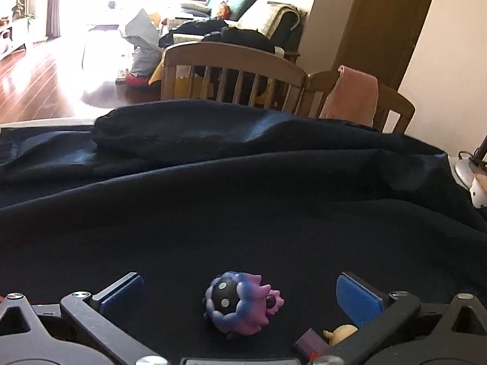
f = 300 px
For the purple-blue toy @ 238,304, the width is 5 cm.
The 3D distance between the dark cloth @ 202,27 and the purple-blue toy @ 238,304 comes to 216 cm.
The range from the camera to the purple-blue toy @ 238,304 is 21 cm.
